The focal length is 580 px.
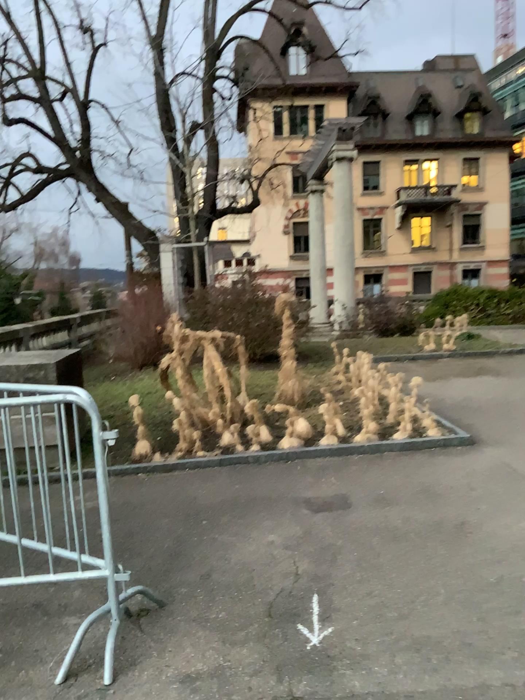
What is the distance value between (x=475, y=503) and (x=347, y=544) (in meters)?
1.02

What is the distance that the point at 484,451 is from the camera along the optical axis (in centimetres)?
499

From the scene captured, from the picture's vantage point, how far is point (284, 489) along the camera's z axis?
4.43m

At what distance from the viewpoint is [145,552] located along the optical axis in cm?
343

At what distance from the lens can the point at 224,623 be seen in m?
2.66

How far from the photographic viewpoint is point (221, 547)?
3457 mm

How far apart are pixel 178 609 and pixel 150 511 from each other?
1363 mm

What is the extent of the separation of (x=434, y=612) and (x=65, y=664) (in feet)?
5.27

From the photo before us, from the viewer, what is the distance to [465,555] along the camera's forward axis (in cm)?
312

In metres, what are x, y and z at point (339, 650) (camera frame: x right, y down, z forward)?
(0.32, 1.27, 2.40)

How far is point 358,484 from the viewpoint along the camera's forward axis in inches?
175

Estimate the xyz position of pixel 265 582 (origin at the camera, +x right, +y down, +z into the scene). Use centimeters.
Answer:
(2, 124, 301)

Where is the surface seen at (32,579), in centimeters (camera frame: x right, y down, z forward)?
(-98, 102, 250)

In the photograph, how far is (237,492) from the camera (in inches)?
174

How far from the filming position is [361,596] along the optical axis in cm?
280
